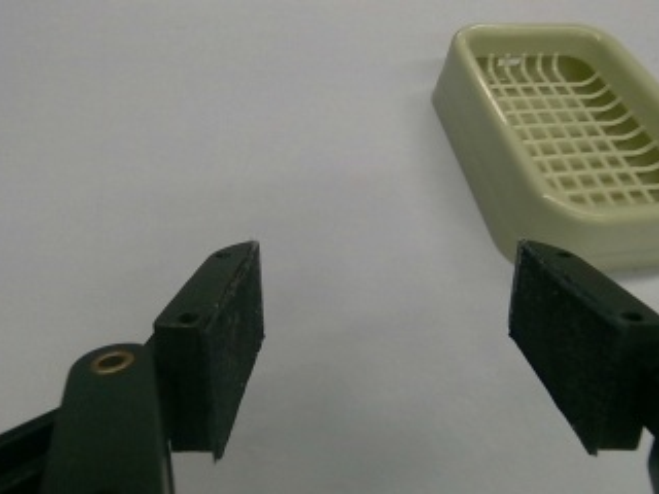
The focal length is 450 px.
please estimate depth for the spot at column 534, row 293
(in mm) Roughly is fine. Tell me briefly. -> Around 91 millimetres.
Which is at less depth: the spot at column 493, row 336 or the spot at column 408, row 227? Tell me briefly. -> It looks like the spot at column 493, row 336 is nearer.
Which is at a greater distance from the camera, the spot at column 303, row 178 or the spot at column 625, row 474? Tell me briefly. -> Looks like the spot at column 303, row 178.
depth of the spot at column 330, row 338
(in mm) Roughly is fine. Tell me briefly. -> It's 149 millimetres away.
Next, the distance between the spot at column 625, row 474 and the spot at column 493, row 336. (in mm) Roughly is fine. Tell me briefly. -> It comes to 53 millimetres.
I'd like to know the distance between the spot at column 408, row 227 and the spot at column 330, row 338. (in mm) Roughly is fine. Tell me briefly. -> approx 57 millimetres
